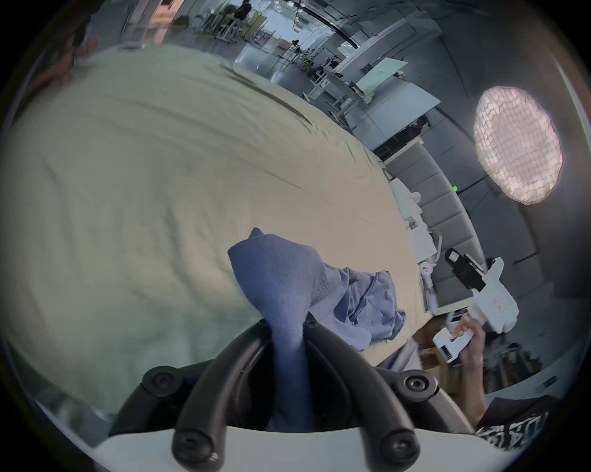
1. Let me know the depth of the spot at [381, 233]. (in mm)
The camera is 547 mm from the spot at [381, 233].
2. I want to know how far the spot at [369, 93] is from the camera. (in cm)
Roughly 263.4 cm.
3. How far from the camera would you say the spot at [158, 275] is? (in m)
I'd say 0.149 m.
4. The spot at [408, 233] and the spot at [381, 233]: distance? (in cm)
The distance is about 35.9 cm.
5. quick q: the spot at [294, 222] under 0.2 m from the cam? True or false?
False
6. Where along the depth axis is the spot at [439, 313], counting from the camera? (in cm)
The camera is 71.4 cm from the spot at [439, 313].
